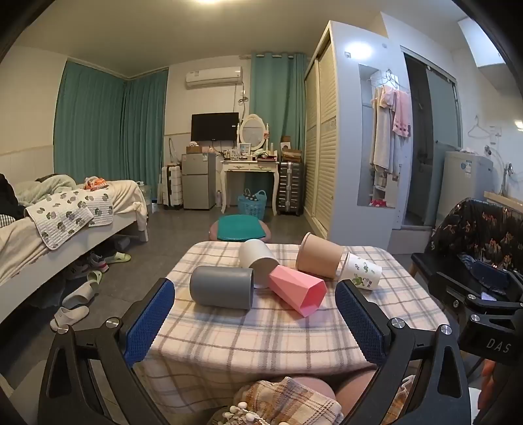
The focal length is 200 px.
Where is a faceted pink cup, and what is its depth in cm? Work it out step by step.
Position in the image: (299, 289)
Edges: (285, 301), (307, 274)
Size in pixels = √((307 - 285)² + (301 - 274)²) = 35 px
Actual size ≈ 5.8 cm
Depth = focal length × actual size / size in pixels = 200 × 5.8 / 35 = 33.1 cm
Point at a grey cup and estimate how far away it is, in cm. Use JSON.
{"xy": [222, 287], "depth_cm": 30.6}
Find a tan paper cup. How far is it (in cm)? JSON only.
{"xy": [319, 255], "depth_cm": 40.0}
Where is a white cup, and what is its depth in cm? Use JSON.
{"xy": [258, 262], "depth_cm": 37.0}
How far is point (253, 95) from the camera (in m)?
2.600
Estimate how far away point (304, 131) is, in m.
2.703
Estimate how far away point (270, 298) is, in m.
0.362
